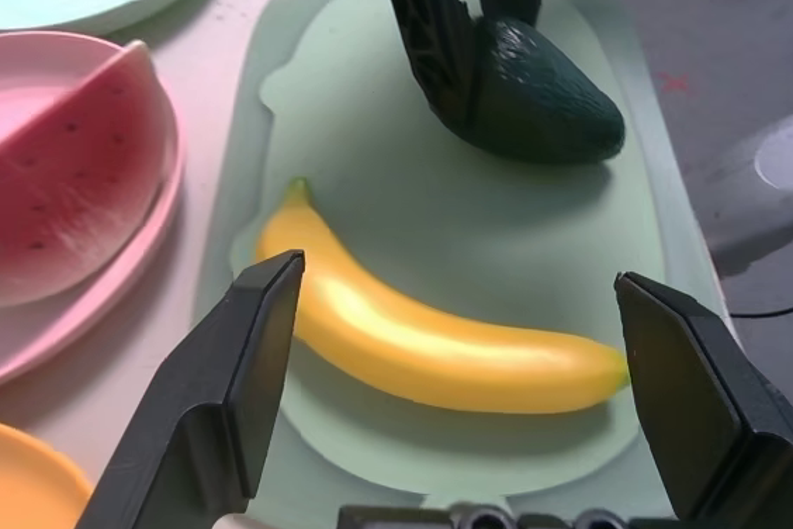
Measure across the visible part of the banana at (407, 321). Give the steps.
Physical span: about 13.4 cm
Opposite edges: (259, 240), (570, 410)
Span in the image = sqrt((570 - 259)^2 + (410 - 240)^2) = 354 px
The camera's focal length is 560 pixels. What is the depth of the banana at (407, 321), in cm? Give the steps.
Distance = focal length * physical span / span in the image = 560 * 13.4 / 354 = 21.2 cm
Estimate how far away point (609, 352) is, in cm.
19.5
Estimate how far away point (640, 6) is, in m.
1.24
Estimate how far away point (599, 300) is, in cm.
23.2
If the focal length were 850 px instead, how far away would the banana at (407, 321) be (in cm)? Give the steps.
Distance = focal length * physical span / span in the image = 850 * 13.4 / 354 = 32.2 cm
